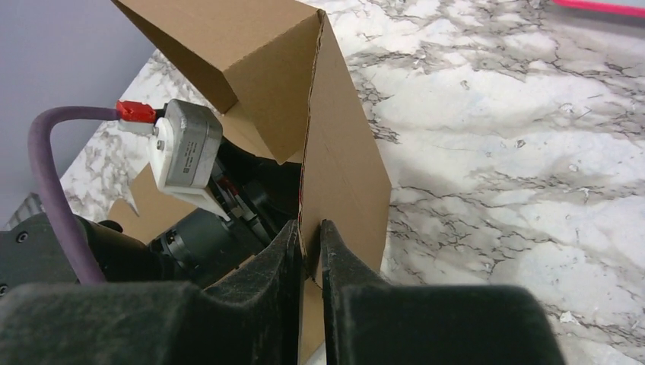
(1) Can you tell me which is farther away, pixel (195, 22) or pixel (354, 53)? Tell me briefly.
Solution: Pixel (354, 53), by depth.
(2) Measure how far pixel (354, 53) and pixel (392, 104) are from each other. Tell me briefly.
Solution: Estimated: 97 millimeters.
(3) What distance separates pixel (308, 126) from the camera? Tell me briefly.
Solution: 142 millimeters, roughly.
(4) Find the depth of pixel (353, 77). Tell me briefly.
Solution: Roughly 379 millimeters from the viewpoint.
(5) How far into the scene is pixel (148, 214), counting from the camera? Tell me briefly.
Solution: The camera is 448 millimeters from pixel (148, 214).
